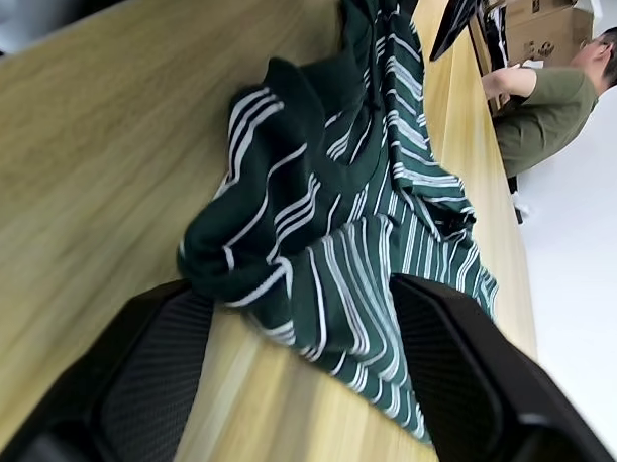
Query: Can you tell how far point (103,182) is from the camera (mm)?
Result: approximately 84 millimetres
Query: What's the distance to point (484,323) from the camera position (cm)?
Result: approximately 6.4 centimetres
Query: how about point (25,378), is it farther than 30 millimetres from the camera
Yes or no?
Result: yes
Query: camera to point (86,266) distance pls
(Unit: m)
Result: approximately 0.076 metres
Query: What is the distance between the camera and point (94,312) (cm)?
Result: approximately 7.5 centimetres
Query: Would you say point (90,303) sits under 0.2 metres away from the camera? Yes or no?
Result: yes
